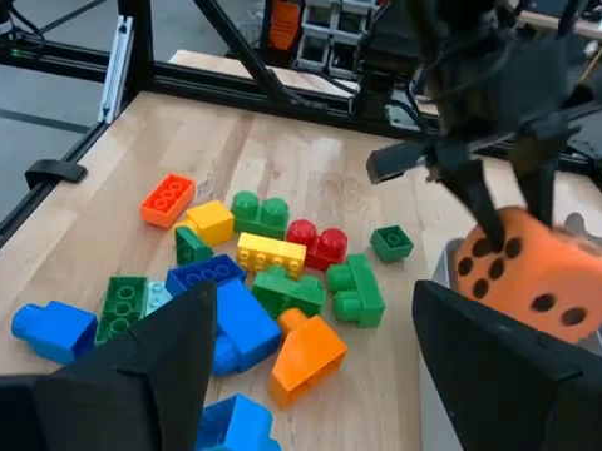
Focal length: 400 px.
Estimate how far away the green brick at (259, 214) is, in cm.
42.1
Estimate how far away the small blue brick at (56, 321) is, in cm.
28.1
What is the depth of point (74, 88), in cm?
230.1
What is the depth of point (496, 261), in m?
0.290
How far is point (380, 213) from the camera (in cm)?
49.5
